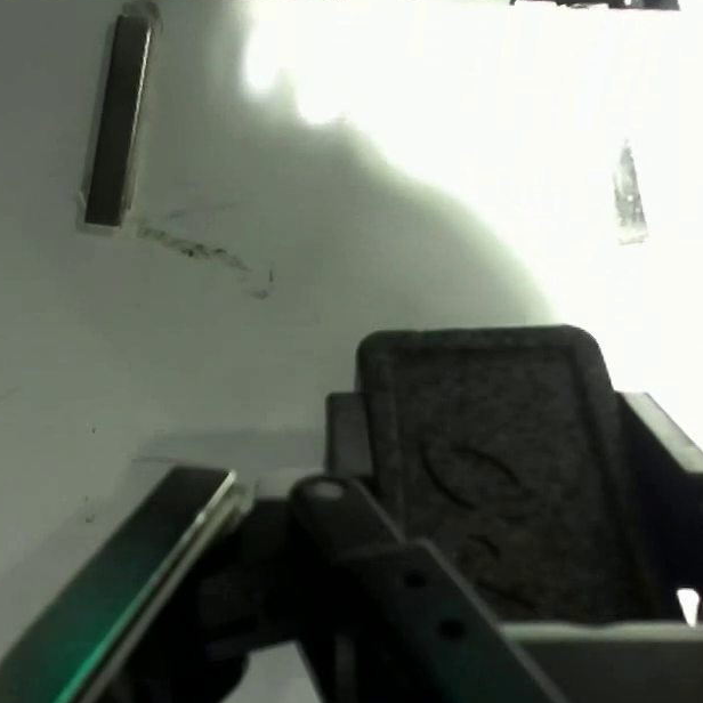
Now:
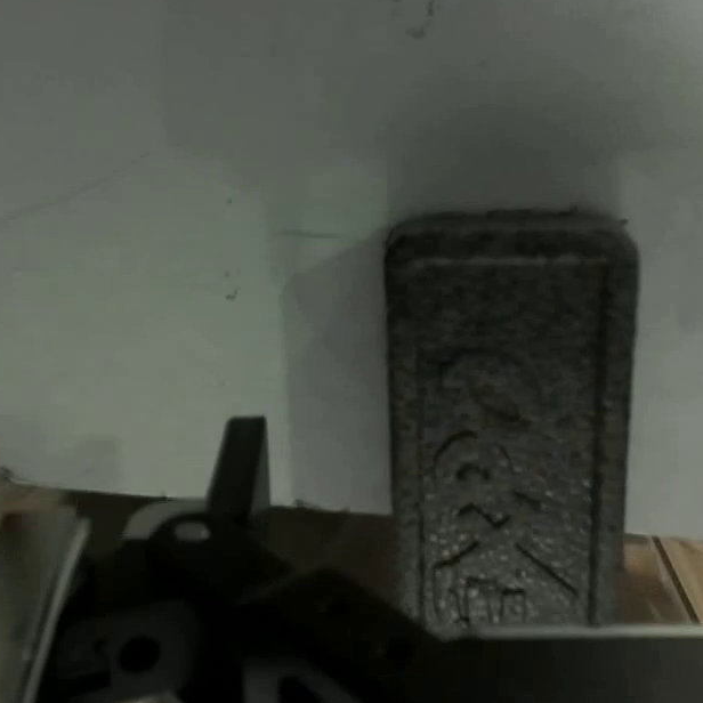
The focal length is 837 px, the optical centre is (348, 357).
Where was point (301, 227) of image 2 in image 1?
[159, 454]
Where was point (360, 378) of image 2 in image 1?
hidden
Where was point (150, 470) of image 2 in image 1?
out of view
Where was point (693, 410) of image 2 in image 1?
hidden
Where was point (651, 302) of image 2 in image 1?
hidden
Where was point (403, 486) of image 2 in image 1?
moved
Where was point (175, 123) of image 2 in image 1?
[46, 363]
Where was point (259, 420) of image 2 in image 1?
moved
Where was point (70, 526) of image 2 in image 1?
on the gripper
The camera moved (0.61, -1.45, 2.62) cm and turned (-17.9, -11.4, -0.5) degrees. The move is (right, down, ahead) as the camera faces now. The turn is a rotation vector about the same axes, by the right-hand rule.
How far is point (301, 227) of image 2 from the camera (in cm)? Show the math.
Same point in image 1: (159, 454)
Lens distortion: small
Without the rotation = (159, 454) rotated by (17.9, 11.4, 0.5) degrees = (329, 189)
Disparity in y = 189 - 227 = -38 px
Pixels from centre = 189 - 357 = -168 px
Depth = (focal length * move down - pixels from centre * move ahead) / disparity = (837 * (-1.45) - (-168) * 2.62) / (-38) = (-1213.65 - (-440.16)) / (-38) = -773.49 / (-38) = 20.4 cm
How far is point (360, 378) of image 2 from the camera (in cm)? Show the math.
Same point in image 1: hidden, so can't triangulate
Depth by eye ~ 20.6 cm
